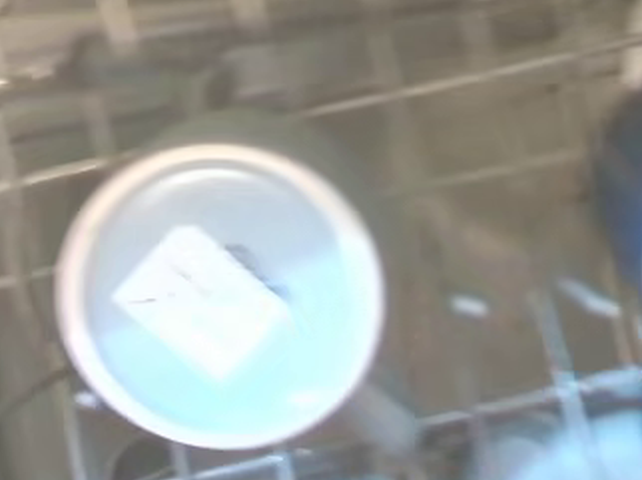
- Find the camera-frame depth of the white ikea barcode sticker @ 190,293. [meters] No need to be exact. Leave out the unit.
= 0.30
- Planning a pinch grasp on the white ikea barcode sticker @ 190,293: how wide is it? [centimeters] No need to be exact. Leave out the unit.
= 3
